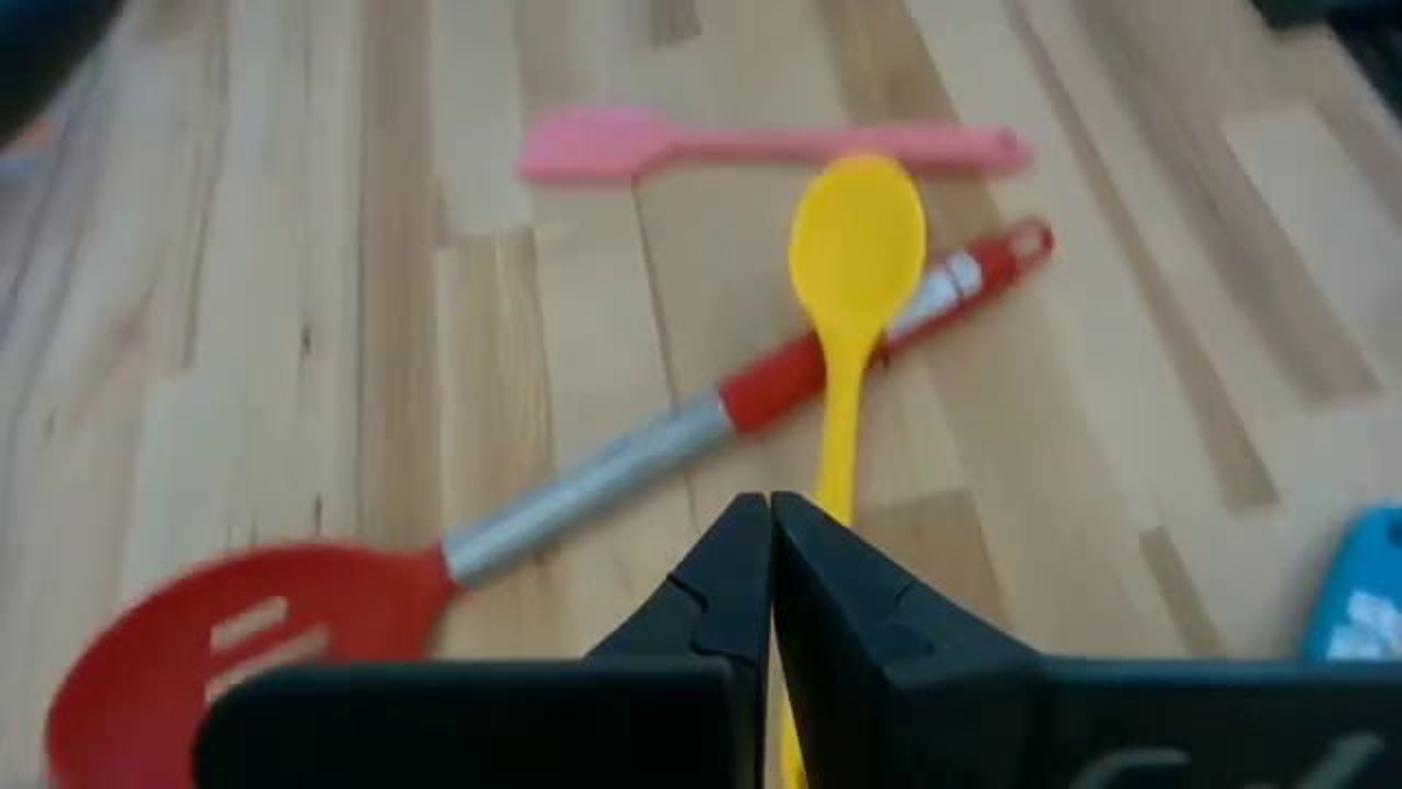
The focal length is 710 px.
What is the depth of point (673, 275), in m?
0.278
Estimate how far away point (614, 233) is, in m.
0.290
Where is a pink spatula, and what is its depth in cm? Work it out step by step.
Pixel: (596, 143)
Edges: (526, 144), (1028, 144)
Apparent size = 1028 - 526 = 502 px
True size ≈ 20.8 cm
Distance = focal length × true size / apparent size = 710 × 20.8 / 502 = 29.4 cm
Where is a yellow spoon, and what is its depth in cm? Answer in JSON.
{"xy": [859, 222], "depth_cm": 23.6}
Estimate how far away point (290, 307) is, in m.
0.303
